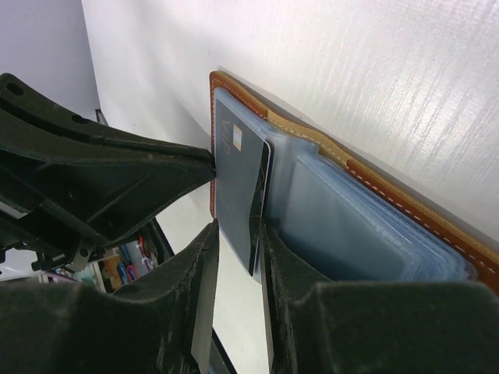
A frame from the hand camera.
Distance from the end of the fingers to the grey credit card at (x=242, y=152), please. Approx. 37 mm.
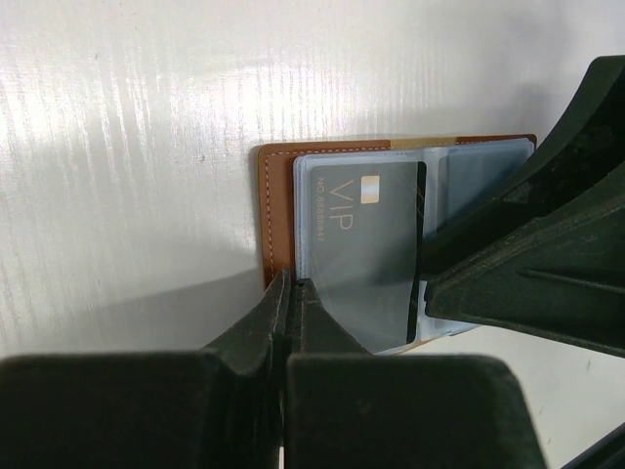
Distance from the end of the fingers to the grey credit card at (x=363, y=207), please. Approx. 42 mm.
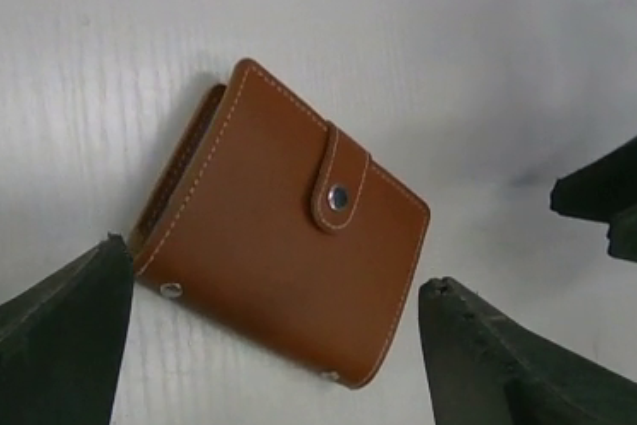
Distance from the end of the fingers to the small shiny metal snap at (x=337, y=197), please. Approx. 88 mm.
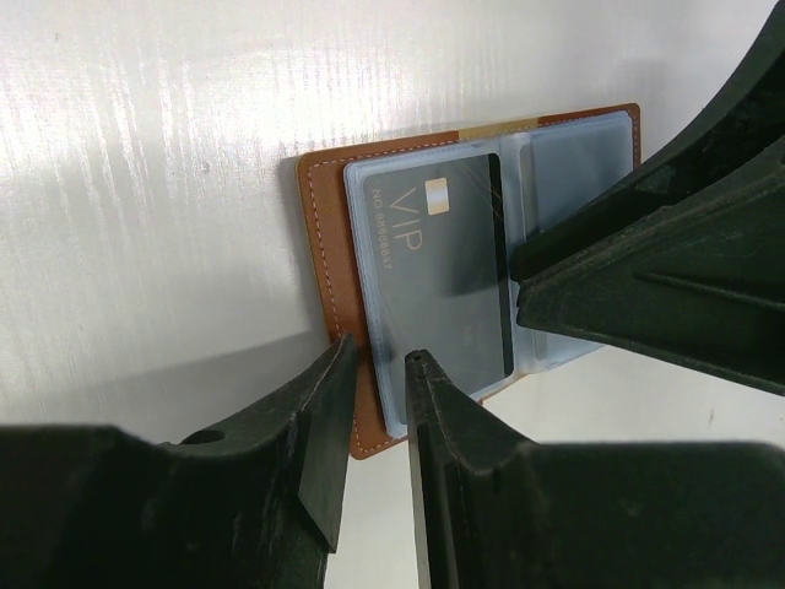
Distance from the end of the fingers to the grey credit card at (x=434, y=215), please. Approx. 50 mm.
